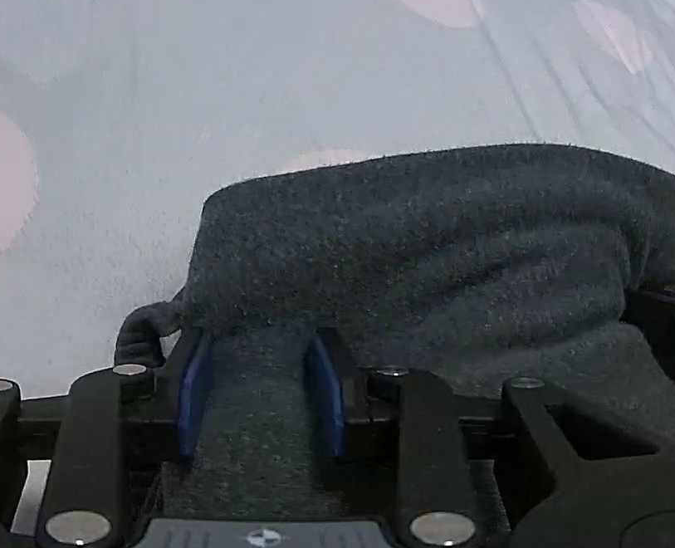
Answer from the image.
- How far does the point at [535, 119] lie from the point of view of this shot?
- 29.8 cm
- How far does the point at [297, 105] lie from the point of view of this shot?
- 25.1 cm
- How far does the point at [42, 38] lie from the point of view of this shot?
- 22.8 cm
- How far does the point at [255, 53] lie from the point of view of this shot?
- 26.0 cm
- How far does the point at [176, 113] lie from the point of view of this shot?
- 23.0 cm
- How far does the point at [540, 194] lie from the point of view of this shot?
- 17.5 cm
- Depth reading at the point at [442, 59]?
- 30.0 cm
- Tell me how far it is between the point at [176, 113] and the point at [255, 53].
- 5.3 cm
